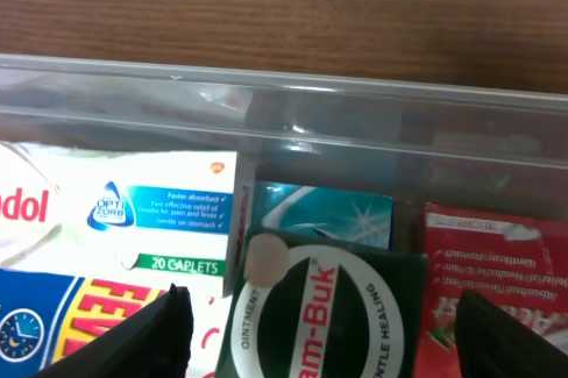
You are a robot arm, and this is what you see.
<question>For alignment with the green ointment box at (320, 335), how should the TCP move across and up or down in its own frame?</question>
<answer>left 0.1cm and down 2.1cm</answer>
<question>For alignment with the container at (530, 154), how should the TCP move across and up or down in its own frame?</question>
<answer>right 6.3cm and up 3.1cm</answer>
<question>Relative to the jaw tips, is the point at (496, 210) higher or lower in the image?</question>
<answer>higher</answer>
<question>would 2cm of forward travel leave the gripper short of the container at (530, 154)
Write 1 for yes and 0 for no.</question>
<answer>1</answer>
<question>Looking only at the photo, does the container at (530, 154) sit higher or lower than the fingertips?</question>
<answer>higher</answer>
